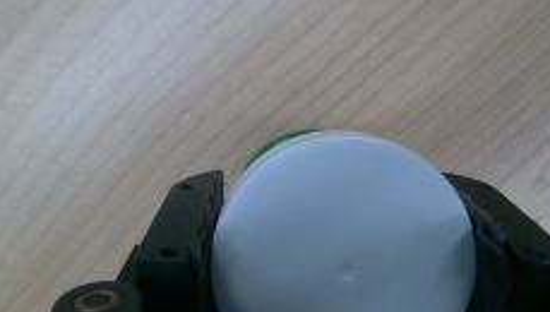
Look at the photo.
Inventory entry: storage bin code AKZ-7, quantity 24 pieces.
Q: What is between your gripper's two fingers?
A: A round, pale object that looks like a white lid is between the two black fingers.
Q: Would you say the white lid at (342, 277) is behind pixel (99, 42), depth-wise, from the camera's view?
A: nope
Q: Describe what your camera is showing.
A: A round white lid-like object with a bit of green at its edge sits between two black gripper fingers, with a light wood-grain surface behind it.
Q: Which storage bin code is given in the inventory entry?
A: AKZ-7
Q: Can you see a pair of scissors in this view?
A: No, there are no scissors in view.
